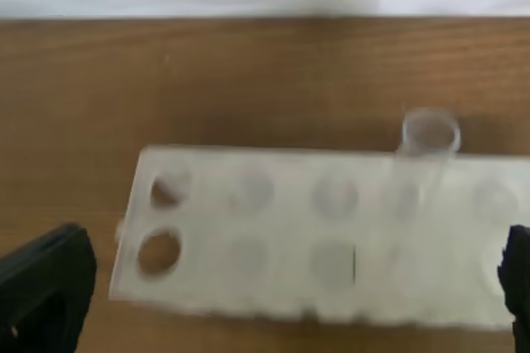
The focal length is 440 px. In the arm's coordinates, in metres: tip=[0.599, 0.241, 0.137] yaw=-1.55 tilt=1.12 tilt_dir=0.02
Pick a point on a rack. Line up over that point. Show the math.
Rack: pixel (270, 254)
Spot straight below the gripper: (311, 286)
Offset right in the image ≈ -0.014 m
Offset up in the image ≈ 0.010 m
Image right, in the arm's axes = (cos(yaw), sin(yaw)) = (cos(-1.55), sin(-1.55)) = (0.021, -1.000)
Image up, in the arm's axes = (-sin(yaw), cos(yaw)) = (1.000, 0.021)
Move = offset right × image right + offset up × image up = -0.014 × (0.021, -1.000) + 0.010 × (1.000, 0.021) = (0.010, 0.014) m
Goal = tip + move = (0.599, 0.241) + (0.010, 0.014) = (0.609, 0.255) m
Length of the move = √(0.010² + 0.014²) = 0.017 m
Lined up to begin with (within 0.02 m)? 0.017 < 0.02, so yes
